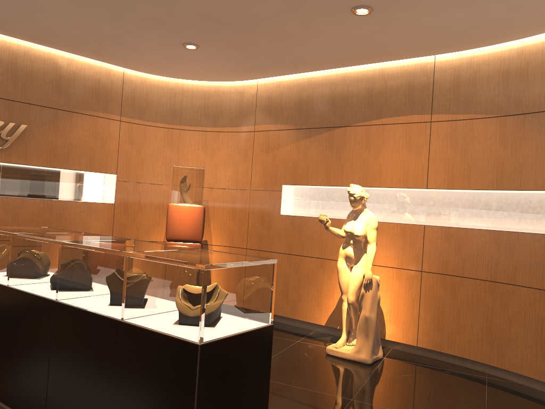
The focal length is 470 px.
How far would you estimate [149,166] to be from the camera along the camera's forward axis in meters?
6.81

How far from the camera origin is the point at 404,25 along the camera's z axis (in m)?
4.42

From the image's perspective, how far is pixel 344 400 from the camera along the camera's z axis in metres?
3.84

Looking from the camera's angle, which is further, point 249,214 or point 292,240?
point 249,214

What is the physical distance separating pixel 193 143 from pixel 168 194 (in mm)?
827

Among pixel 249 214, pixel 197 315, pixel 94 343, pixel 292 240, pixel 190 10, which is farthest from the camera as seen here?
pixel 249 214

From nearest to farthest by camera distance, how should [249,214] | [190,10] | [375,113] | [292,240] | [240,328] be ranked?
1. [240,328]
2. [190,10]
3. [375,113]
4. [292,240]
5. [249,214]

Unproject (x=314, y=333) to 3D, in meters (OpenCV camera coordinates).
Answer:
(0.52, 1.61, 5.92)

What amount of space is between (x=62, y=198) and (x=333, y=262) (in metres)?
3.56

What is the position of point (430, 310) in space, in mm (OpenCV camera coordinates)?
(1730, 1154, 5156)

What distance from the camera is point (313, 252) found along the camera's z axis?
6.04 m

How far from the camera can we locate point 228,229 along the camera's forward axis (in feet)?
22.4

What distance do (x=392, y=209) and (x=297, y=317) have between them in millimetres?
1894

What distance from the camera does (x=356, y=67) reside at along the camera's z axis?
5817 mm

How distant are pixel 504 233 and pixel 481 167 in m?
0.71

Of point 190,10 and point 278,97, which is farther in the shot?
point 278,97

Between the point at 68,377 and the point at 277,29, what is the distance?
11.8 ft

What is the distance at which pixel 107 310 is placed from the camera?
8.65ft

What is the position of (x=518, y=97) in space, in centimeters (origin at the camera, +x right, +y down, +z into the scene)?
(242, -106, 464)

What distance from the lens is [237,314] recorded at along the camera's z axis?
2.44 metres

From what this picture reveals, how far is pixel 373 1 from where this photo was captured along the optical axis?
3.98 meters

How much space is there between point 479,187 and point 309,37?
2345 mm

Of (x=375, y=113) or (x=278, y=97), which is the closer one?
(x=375, y=113)
